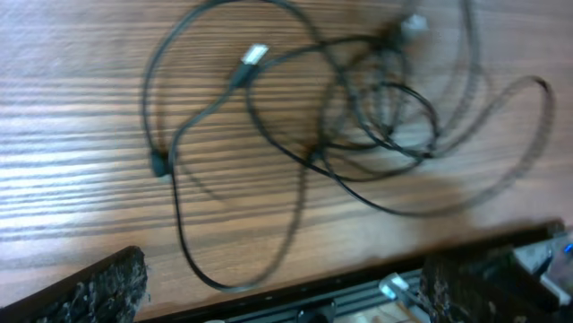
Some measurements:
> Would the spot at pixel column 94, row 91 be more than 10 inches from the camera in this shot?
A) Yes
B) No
B
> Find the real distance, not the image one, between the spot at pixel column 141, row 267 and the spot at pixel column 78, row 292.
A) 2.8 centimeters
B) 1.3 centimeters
A
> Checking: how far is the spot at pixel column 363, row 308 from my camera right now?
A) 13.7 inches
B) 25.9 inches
A
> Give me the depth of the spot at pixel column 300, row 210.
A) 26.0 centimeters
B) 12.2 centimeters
A
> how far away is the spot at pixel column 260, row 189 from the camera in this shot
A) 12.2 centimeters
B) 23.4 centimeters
B
